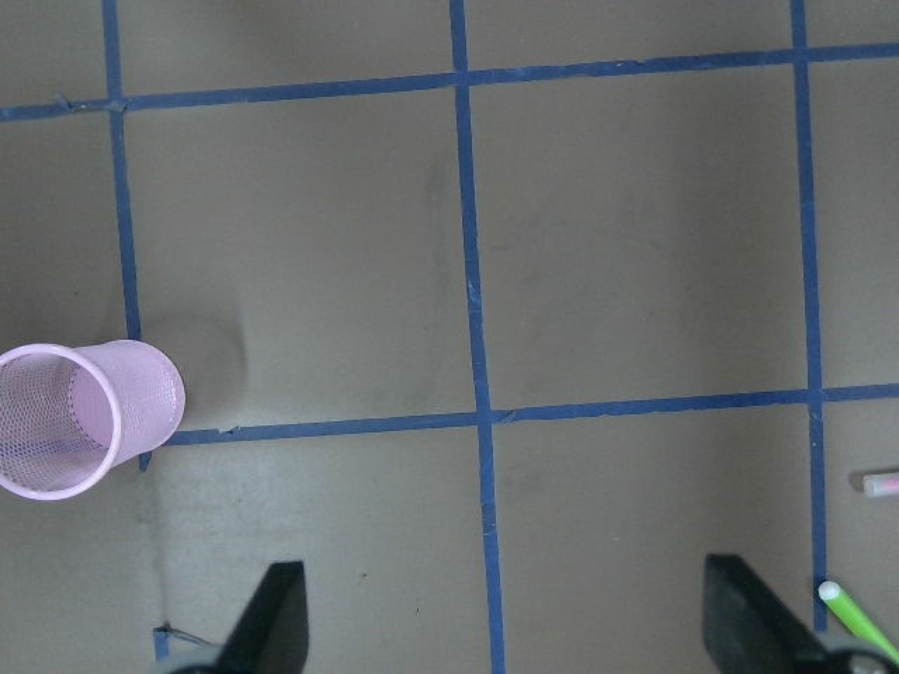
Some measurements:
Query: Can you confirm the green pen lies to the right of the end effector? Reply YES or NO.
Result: YES
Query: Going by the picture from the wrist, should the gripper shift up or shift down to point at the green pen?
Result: down
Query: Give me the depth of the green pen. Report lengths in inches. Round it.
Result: 18
